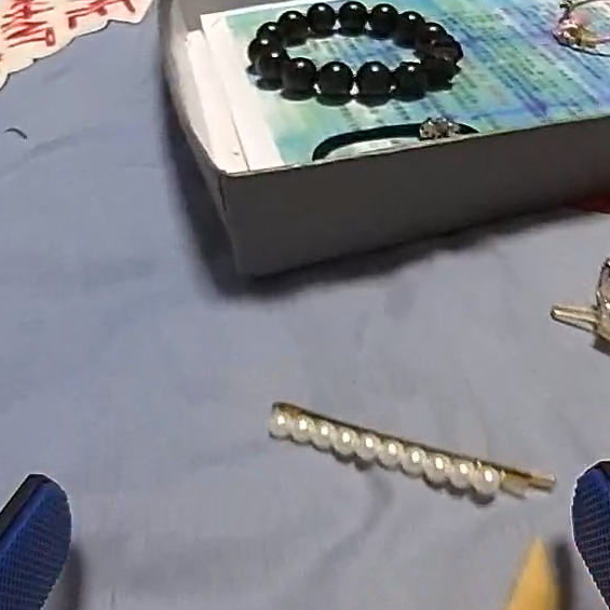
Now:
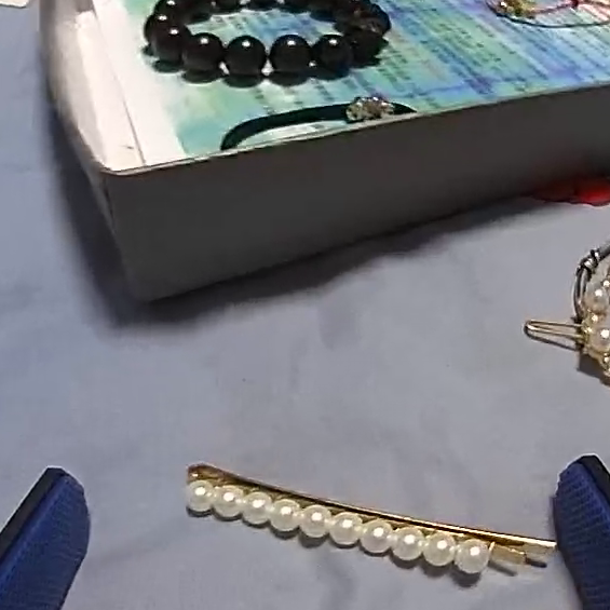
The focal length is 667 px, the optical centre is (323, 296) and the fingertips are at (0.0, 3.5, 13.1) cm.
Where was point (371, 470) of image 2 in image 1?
[413, 410]
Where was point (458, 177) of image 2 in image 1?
[506, 188]
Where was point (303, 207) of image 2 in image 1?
[377, 208]
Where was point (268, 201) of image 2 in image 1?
[348, 203]
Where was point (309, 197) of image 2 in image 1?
[382, 201]
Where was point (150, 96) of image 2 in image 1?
[253, 109]
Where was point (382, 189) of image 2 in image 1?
[445, 196]
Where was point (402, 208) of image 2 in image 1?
[460, 213]
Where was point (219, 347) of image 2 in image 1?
[302, 314]
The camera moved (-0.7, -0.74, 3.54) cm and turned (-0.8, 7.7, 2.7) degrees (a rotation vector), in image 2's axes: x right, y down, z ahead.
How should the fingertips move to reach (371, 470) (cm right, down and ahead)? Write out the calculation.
Match in image 1: (413, 410)
Lens distortion: small
With the camera's turn undone = (413, 410) rotated by (0.8, -7.7, -2.7) degrees = (328, 397)
Parallax in y = 397 - 470 = -73 px
Pixels from centre = 397 - 296 = 101 px
Depth = (focal length * move down - pixels from centre * move ahead) / parallax = (667 * (-0.74) - 101 * 3.54) / (-73) = (-493.58 - 357.54) / (-73) = -851.12 / (-73) = 11.7 cm
Right of the camera = (x - centre x) * depth / focal length = (371 - 323) * 11.7 / 667 = 0.8 cm
Down from the camera = (y - centre y) * depth / focal length = (470 - 296) * 11.7 / 667 = 3.1 cm
From the fingertips = (right, down, depth) - fingertips = (0.8, 3.1, 11.7) - (0.0, 3.5, 13.1) = (0.8, -0.4, -1.4) cm
Would closing now pinch that exact spot? yes
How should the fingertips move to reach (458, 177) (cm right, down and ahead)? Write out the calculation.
Match in image 1: (506, 188)
Lens distortion: small
With the camera's turn undone = (506, 188) rotated by (0.8, -7.7, -2.7) degrees = (408, 175)
Parallax in x = 408 - 458 = -50 px
Pixels from centre = 408 - 323 = 85 px
Depth = (focal length * move right - pixels from centre * move ahead) / parallax = (667 * (-0.7) - 85 * 3.54) / (-50) = (-466.9 - 300.9) / (-50) = -767.8 / (-50) = 15.4 cm
Right of the camera = (x - centre x) * depth / focal length = (458 - 323) * 15.4 / 667 = 3.1 cm
Down from the camera = (y - centre y) * depth / focal length = (177 - 296) * 15.4 / 667 = -2.7 cm
From the fingertips = (right, down, depth) - fingertips = (3.1, -2.7, 15.4) - (0.0, 3.5, 13.1) = (3.1, -6.2, 2.3) cm
Would closing now pinch that exact spot? no
